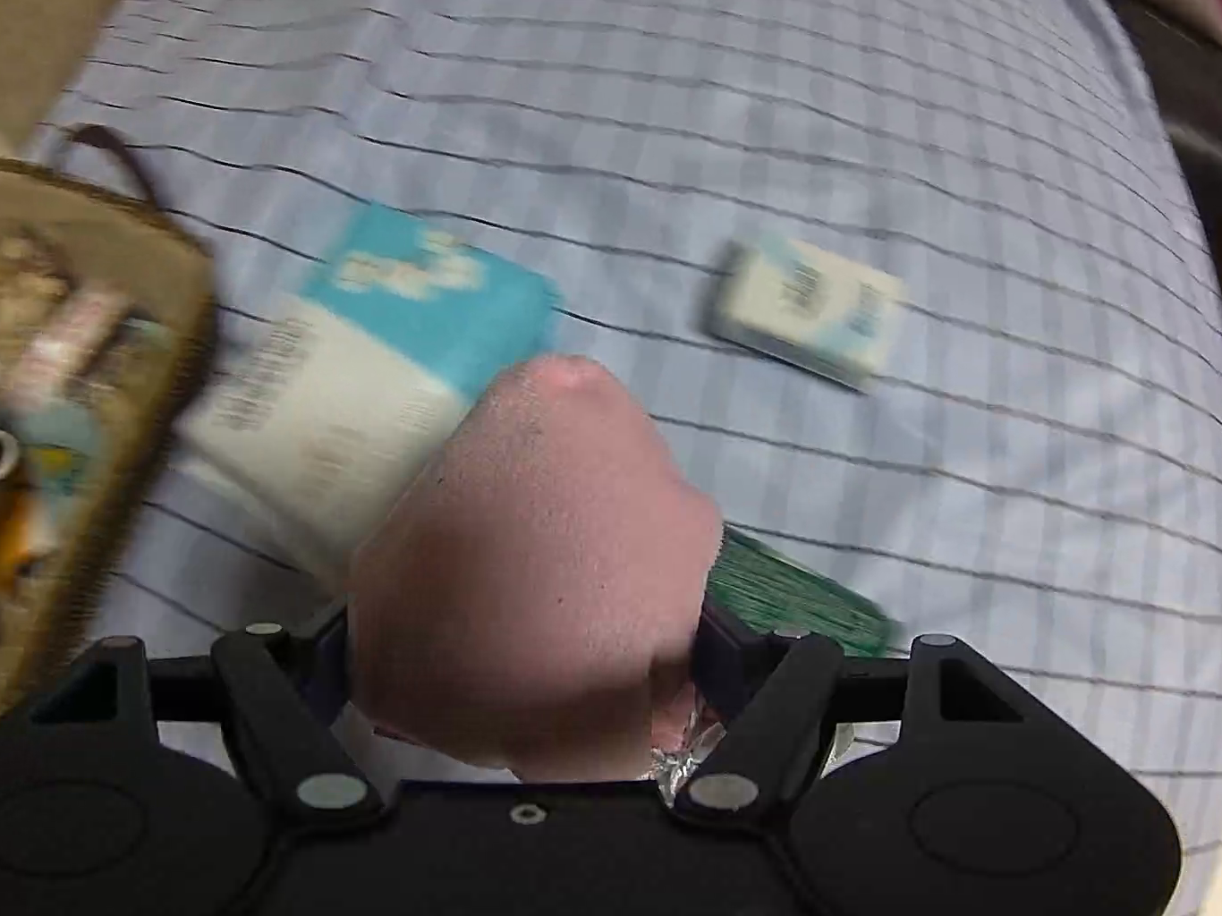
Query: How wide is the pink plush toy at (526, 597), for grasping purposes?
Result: ~6.0 cm
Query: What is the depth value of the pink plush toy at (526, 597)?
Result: ~11.1 cm
